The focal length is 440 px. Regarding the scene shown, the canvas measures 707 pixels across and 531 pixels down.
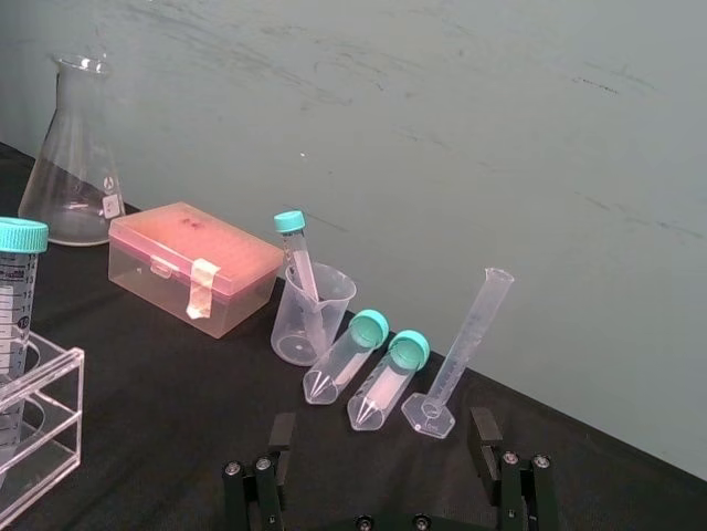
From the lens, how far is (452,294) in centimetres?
66.0

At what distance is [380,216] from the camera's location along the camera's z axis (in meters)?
0.66

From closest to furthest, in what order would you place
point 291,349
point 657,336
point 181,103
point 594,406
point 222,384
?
1. point 222,384
2. point 291,349
3. point 657,336
4. point 594,406
5. point 181,103

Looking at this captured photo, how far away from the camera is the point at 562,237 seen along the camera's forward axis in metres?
0.58

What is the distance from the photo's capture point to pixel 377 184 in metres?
0.65

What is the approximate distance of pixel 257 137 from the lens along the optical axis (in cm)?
69.6

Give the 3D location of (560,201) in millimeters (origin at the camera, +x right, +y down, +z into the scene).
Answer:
(265, -92, 566)

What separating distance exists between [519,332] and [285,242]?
0.44m

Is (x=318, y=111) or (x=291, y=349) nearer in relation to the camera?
(x=291, y=349)

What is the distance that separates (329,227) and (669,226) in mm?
461

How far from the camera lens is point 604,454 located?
380mm

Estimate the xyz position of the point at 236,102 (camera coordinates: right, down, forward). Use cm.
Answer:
(-19.2, -27.1, 69.0)

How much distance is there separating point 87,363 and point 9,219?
5.31 inches

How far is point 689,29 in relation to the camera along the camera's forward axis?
471mm

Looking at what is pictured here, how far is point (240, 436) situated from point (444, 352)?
474 mm

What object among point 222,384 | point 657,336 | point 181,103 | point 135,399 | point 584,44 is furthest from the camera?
point 181,103

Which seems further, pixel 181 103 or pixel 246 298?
pixel 181 103

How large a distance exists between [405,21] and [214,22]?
30.1cm

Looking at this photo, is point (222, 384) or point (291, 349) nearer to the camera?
point (222, 384)

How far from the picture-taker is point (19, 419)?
189 millimetres

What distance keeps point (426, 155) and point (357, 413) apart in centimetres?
41.1

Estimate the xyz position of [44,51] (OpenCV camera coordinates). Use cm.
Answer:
(-57.5, -40.6, 79.3)

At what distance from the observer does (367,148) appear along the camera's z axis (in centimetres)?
63.7
